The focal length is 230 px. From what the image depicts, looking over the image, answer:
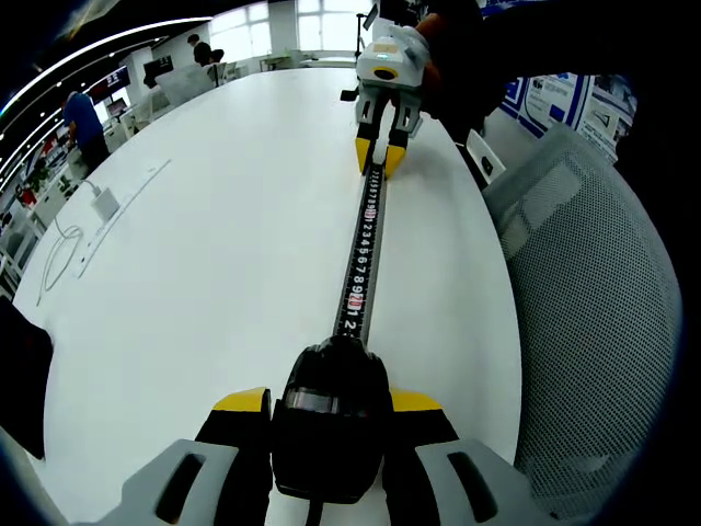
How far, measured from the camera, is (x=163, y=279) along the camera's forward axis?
198 mm

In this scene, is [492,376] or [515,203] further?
[515,203]

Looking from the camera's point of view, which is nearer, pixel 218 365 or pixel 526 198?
pixel 218 365

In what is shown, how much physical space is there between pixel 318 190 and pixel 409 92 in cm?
17.6

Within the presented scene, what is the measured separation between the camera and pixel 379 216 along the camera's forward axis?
0.243 m

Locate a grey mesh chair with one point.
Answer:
(590, 330)

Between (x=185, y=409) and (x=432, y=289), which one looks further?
(x=432, y=289)

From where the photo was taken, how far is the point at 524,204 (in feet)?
0.771

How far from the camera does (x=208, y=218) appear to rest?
24.4 centimetres

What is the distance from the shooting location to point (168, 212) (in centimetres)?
25.7

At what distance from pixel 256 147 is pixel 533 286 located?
455mm

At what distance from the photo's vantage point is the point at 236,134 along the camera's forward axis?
0.390 meters

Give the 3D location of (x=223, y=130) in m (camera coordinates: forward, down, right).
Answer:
(0.410, -0.336, -0.263)

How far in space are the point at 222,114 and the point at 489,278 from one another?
74.9 cm

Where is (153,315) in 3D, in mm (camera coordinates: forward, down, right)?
(176, 36, -183)

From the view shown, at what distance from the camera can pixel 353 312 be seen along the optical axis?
181mm

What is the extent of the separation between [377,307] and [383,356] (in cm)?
4.1

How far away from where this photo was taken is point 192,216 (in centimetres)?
24.9
